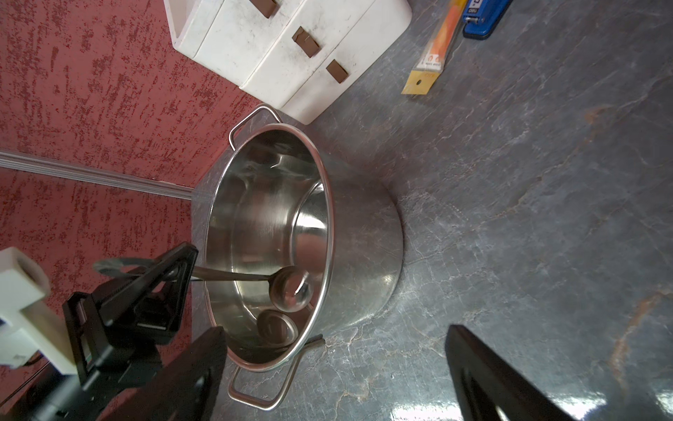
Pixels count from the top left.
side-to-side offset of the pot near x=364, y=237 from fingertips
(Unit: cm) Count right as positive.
3.0
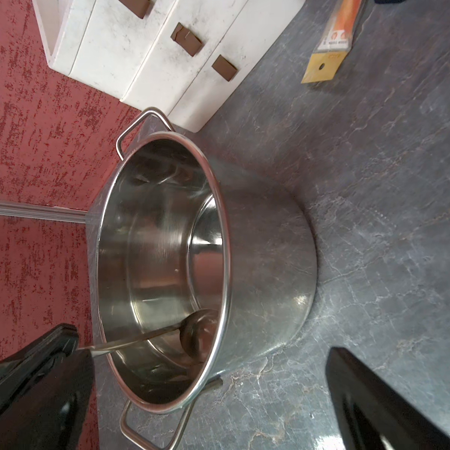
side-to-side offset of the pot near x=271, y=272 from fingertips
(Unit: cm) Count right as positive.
5.6
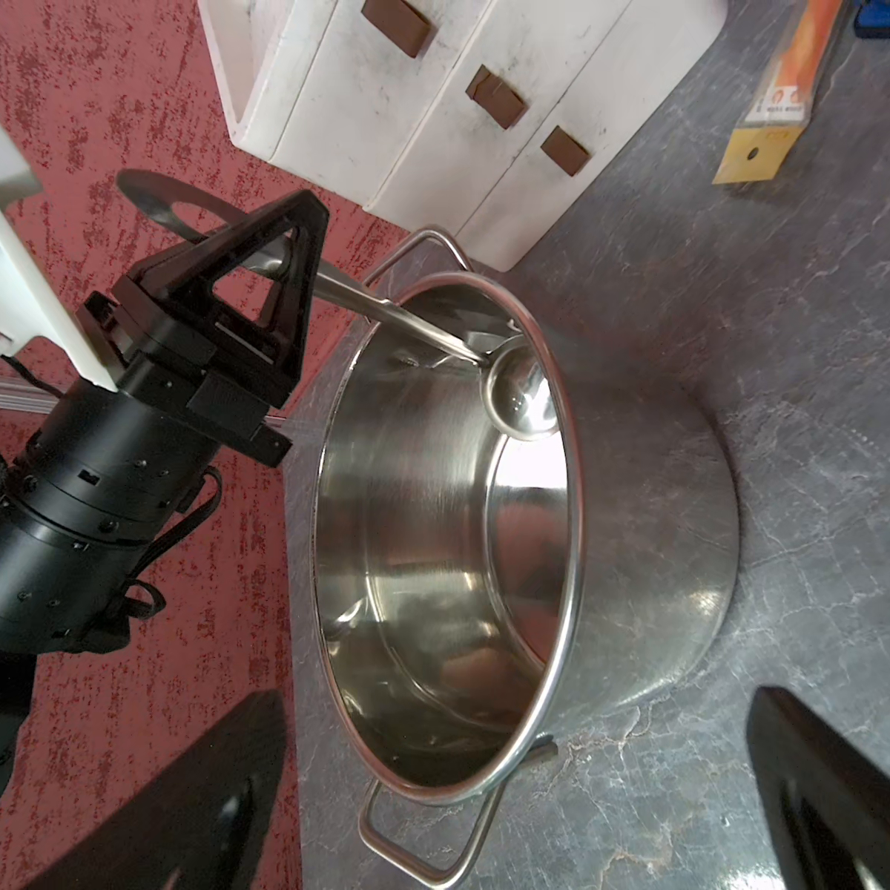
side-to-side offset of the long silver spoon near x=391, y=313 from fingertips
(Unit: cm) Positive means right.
-7.2
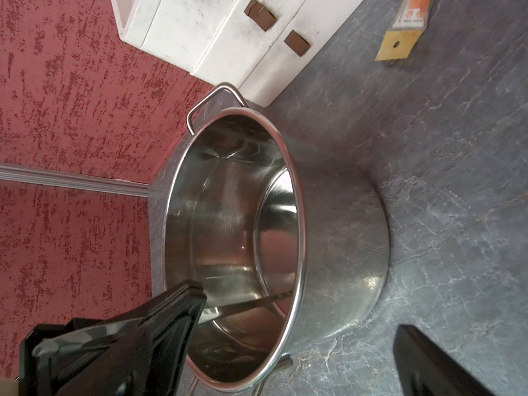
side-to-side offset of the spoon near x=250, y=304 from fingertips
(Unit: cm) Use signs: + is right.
-3.0
